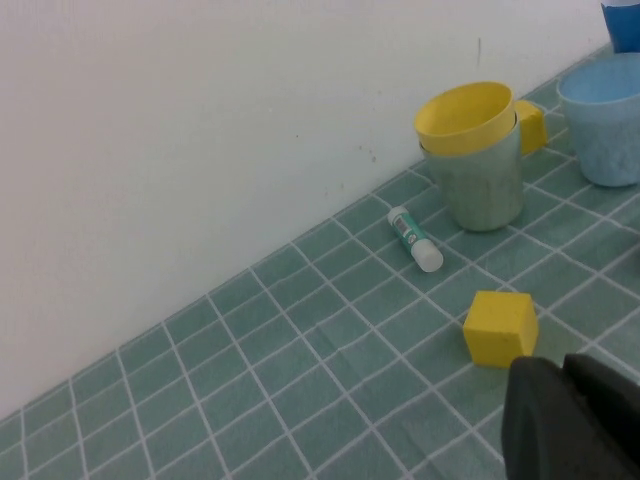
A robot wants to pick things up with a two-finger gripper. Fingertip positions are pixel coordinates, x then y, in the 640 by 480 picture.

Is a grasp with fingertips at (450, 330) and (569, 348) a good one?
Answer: Yes

